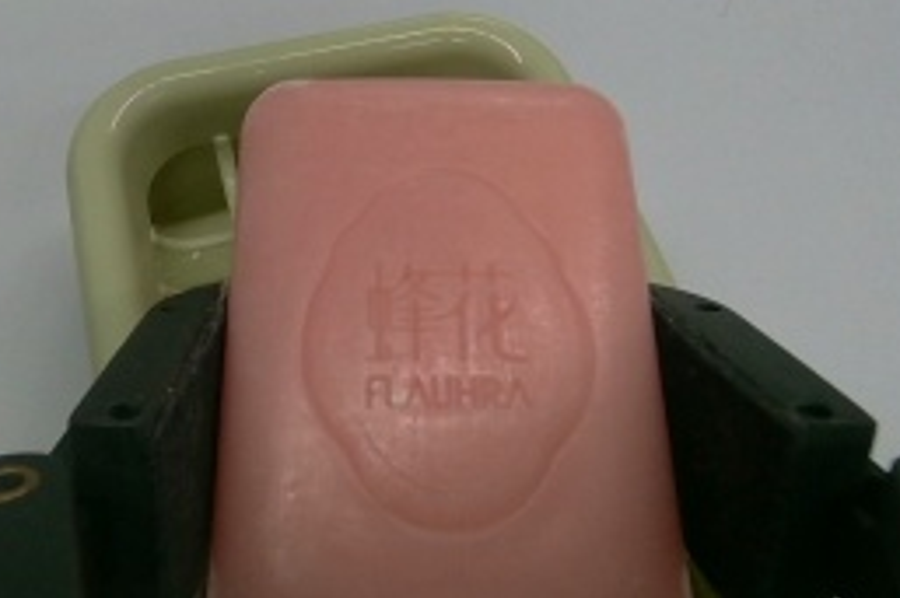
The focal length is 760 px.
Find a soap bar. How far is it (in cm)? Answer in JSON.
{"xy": [450, 550], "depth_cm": 7.3}
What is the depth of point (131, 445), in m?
0.066
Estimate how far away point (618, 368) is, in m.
0.080
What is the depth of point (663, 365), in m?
0.085
